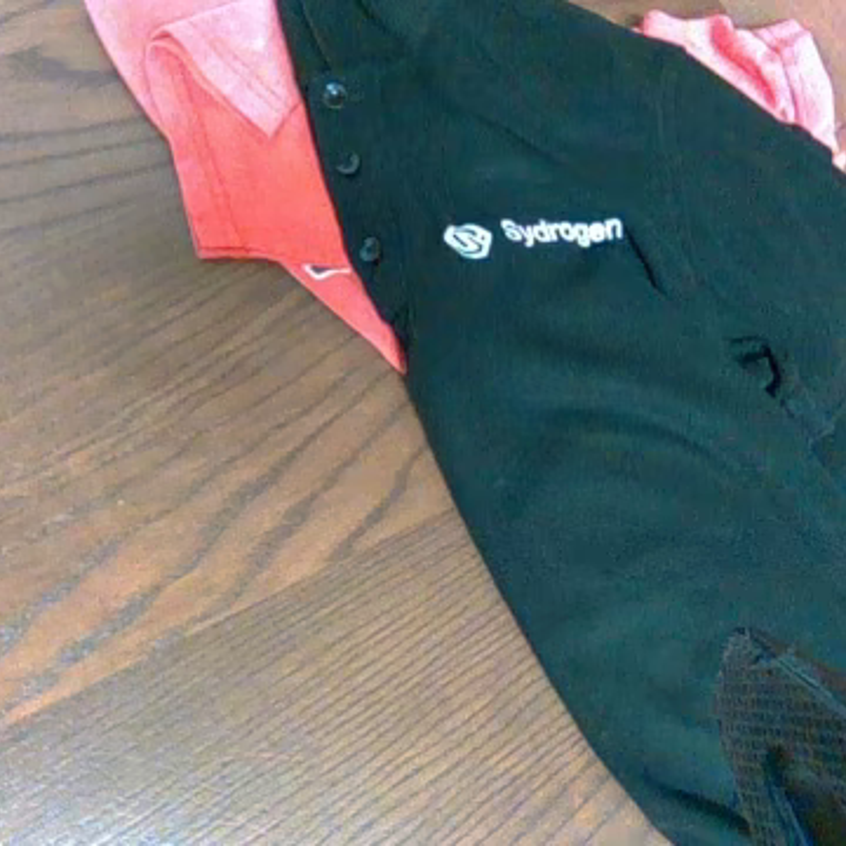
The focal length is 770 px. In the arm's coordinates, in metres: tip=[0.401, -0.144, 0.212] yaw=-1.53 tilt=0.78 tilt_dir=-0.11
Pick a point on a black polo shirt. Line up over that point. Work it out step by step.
Black polo shirt: at (638, 271)
Spot straight below the gripper: (257, 693)
Gap right in the picture ≈ 0.170 m
Gap up in the picture ≈ 0.187 m
Picture right, in the arm's axes = (cos(yaw), sin(yaw)) = (cos(-1.53), sin(-1.53)) = (0.041, -0.999)
Picture up, in the arm's axes = (-sin(yaw), cos(yaw)) = (0.999, 0.041)
Move = gap right * picture right + gap up * picture up = 0.170 * (0.041, -0.999) + 0.187 * (0.999, 0.041) = (0.194, -0.162) m
New position = tip + move = (0.401, -0.144) + (0.194, -0.162) = (0.595, -0.306) m
Length of the move = sqrt(0.194^2 + (-0.162)^2) = 0.253 m
Lined up to begin with (within 0.02 m)? 0.253 >= 0.02, so no
